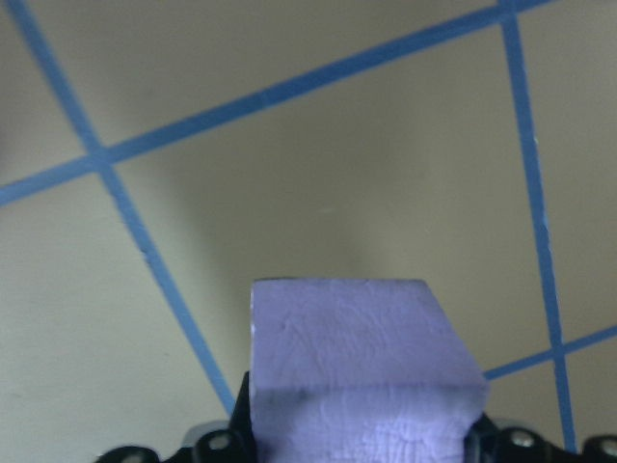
sensor-to-pixel (x=413, y=72) distance - 0.26 metres
measured depth of pixel (x=510, y=142) - 0.28 metres
dist pixel (x=291, y=290) to pixel (x=61, y=180) - 0.18 metres
pixel (x=593, y=447)/pixel (x=478, y=362) closer to camera - Pixel (x=593, y=447)
pixel (x=300, y=219) depth value - 0.28 metres
